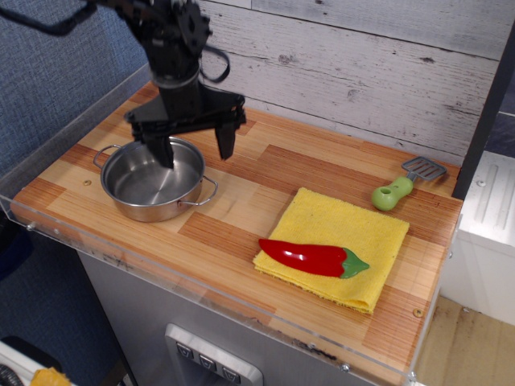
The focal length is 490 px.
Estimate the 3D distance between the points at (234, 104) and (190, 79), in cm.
5.5
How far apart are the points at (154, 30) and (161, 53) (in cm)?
1.7
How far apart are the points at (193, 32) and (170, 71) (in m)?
0.037
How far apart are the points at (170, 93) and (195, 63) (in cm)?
3.0
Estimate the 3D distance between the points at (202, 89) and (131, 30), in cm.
9.4
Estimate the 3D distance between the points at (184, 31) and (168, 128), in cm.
11.4
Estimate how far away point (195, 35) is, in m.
0.346
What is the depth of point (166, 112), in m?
0.402
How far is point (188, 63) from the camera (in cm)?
36.7
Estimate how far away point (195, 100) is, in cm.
39.4
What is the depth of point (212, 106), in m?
0.412
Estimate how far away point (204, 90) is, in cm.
42.2
